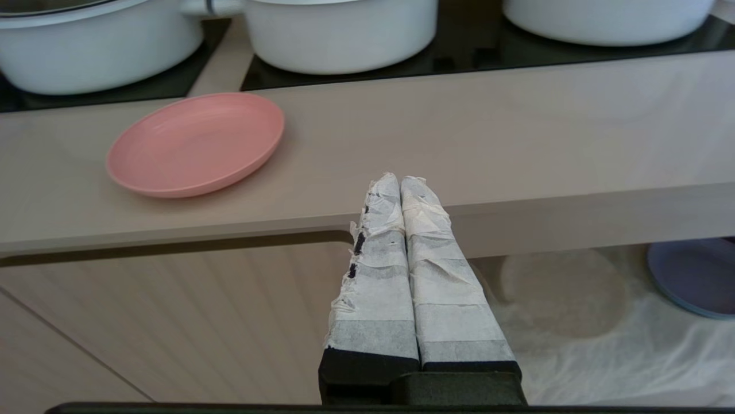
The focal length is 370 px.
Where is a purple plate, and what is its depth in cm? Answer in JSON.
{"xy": [692, 276], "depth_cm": 72.6}
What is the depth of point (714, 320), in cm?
67.8
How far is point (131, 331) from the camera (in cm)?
48.7
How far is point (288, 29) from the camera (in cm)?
51.6
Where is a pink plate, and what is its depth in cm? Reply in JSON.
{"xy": [196, 143], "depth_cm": 45.8}
